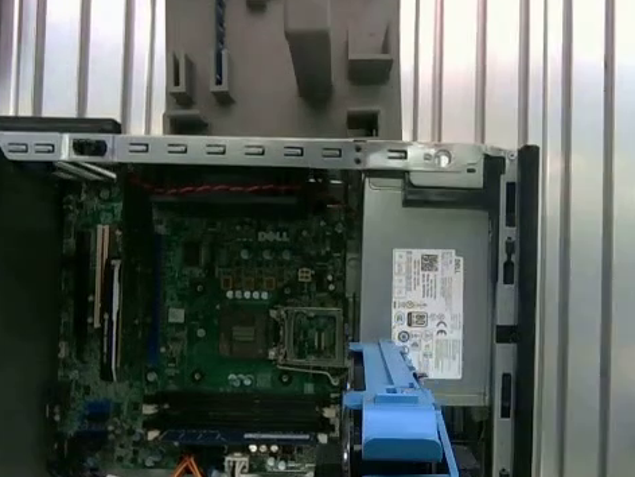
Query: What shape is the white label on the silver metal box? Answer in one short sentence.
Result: The white label is rectangular.
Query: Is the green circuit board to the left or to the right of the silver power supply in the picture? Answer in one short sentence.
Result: The green circuit board is to the left of the silver power supply.
Query: Which is nearer to us in this shot, the surface at x=398, y=103 or the surface at x=324, y=30?
Result: surface at x=324, y=30
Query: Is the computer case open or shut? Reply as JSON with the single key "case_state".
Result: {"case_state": "open"}
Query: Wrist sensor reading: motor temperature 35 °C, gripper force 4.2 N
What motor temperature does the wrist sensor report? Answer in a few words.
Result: 35 °C
